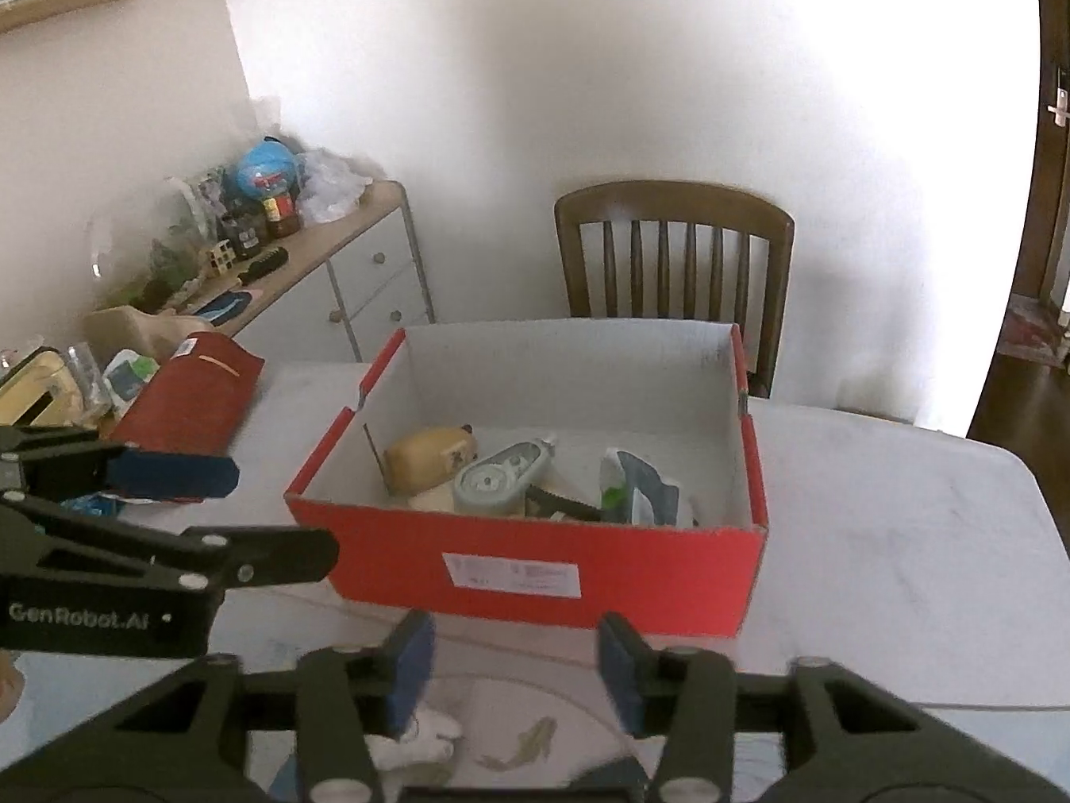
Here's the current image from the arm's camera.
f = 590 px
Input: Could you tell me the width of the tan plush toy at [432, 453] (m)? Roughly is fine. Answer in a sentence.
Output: From the image, the width of the tan plush toy at [432, 453] is estimated at 0.05 metres.
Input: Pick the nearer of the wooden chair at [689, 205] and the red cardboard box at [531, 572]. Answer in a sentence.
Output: Between the red cardboard box at [531, 572] and the wooden chair at [689, 205], the nearer to the camera turns out to be the red cardboard box.
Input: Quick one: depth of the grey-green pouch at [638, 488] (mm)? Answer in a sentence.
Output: The grey-green pouch at [638, 488] sits 358 millimetres from the camera.
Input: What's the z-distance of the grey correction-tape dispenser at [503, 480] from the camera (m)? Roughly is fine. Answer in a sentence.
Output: In camera coordinates, the grey correction-tape dispenser at [503, 480] has a depth of 0.42 metres.
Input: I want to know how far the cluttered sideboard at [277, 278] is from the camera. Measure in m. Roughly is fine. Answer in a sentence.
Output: In this image, the depth of the cluttered sideboard at [277, 278] is roughly 0.88 metres.
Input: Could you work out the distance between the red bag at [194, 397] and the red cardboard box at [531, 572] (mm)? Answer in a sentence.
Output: The red bag at [194, 397] and the red cardboard box at [531, 572] sit about 469 millimetres from each other.
